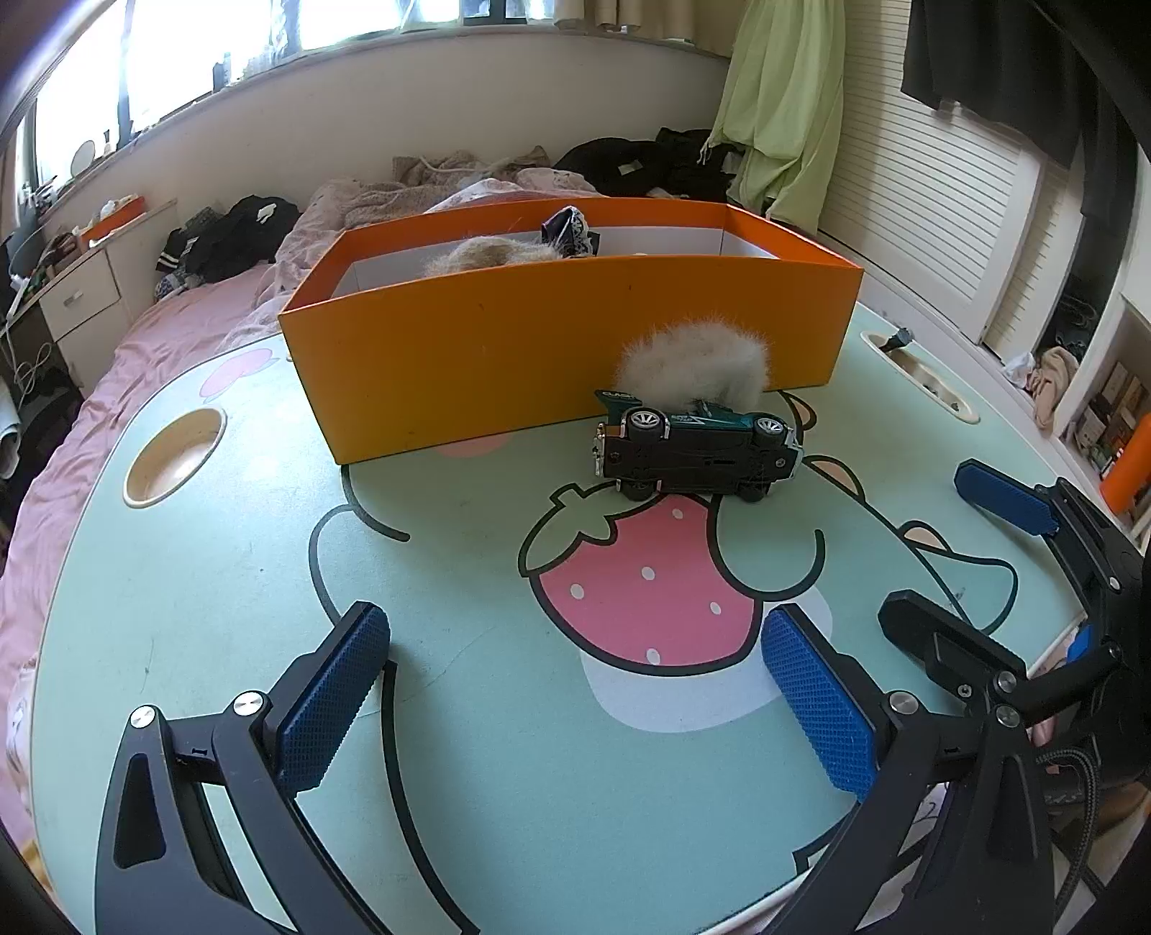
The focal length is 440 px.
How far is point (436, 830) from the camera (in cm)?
7.9
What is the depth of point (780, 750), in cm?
9.3
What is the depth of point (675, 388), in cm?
14.8
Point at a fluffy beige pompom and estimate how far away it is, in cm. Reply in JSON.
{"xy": [693, 362], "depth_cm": 14.8}
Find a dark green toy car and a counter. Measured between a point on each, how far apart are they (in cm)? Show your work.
Dark green toy car: at (693, 449), depth ≈ 13.9 cm
Counter: at (258, 575), depth ≈ 12.5 cm
Offset across the image ≈ 15.6 cm
Depth offset = 13.9 - 12.5 = 1.4 cm
Distance = √(offset across the image² + depth offset²) = √(15.6² + 1.4²) = 15.7 cm
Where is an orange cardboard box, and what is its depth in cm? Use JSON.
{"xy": [503, 375], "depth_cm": 15.2}
